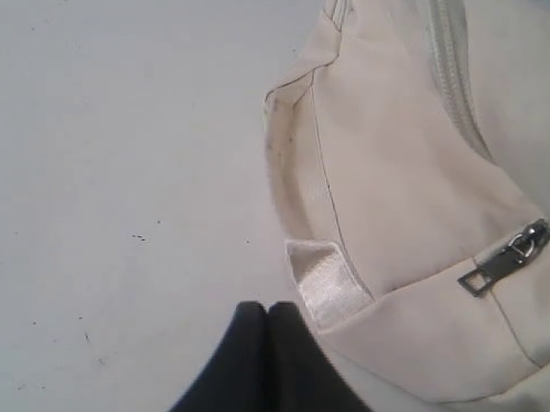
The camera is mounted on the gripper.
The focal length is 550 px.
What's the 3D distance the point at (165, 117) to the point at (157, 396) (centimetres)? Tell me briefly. Just about 21.2 centimeters.
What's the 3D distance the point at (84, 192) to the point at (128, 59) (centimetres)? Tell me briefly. Just about 16.6 centimeters.
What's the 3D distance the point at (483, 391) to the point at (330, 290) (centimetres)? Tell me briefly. Just about 7.6 centimeters.
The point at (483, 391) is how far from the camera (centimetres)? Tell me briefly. Approximately 20.2 centimeters.
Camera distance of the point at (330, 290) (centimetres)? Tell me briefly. About 25.3 centimeters.
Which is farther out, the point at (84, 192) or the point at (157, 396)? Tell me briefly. Farther: the point at (84, 192)
